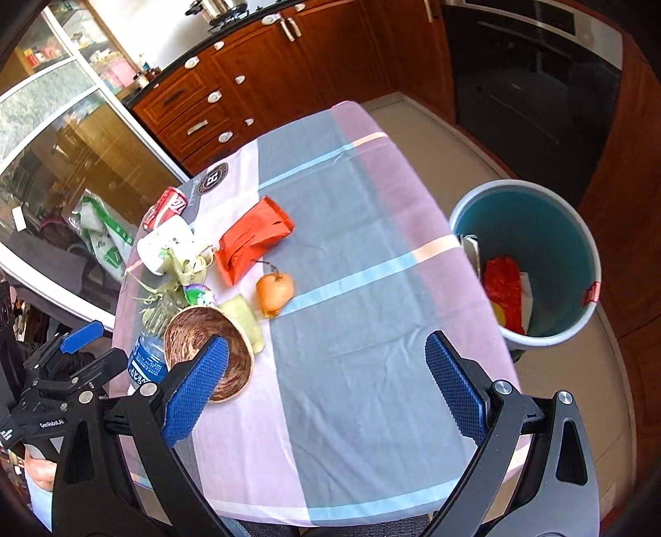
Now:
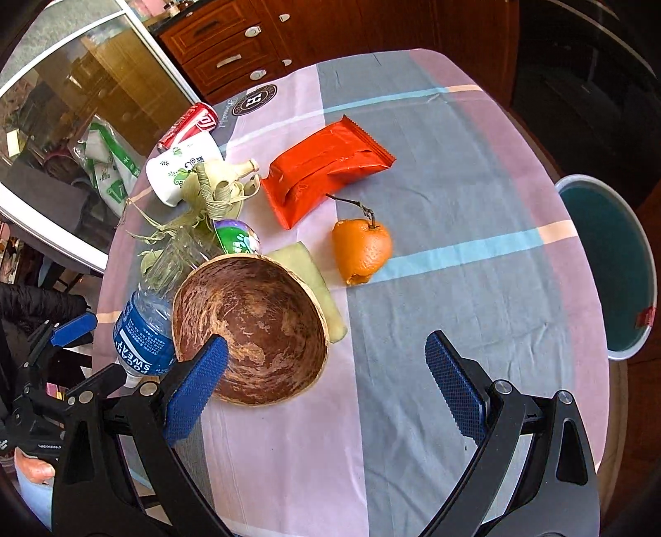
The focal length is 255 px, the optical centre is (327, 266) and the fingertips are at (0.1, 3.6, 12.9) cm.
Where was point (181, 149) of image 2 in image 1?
[160, 233]
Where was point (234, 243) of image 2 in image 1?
[197, 299]
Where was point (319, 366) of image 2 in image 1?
[250, 371]
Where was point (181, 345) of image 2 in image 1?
[172, 365]
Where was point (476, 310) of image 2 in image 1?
[355, 325]
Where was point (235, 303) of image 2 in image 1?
[202, 337]
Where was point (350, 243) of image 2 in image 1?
[265, 291]
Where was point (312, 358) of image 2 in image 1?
[249, 368]
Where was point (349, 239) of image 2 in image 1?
[264, 288]
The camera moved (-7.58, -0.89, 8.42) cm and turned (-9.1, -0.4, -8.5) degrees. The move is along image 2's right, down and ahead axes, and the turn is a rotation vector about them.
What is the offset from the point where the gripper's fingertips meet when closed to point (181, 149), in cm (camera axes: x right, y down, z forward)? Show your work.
Match in image 1: (160, 233)
Lens distortion: too large to triangulate
Estimated depth ≈ 22.9 cm
Right of the camera ≈ -16.3 cm
Down from the camera ≈ -13.1 cm
Offset = (right, down, depth) - fingertips = (-16.3, -13.1, 22.9) - (0.1, 3.6, 12.9) = (-16.4, -16.7, 10.0) cm
Is that point where the fingertips would close? no
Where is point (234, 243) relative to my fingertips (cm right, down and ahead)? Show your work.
Match in image 1: (197, 299)
Lens distortion: too large to triangulate
Estimated depth ≈ 15.9 cm
Right of the camera ≈ -6.1 cm
Down from the camera ≈ -1.5 cm
Offset = (right, down, depth) - fingertips = (-6.1, -1.5, 15.9) - (0.1, 3.6, 12.9) = (-6.2, -5.1, 3.0) cm
Is that point where the fingertips would close? no
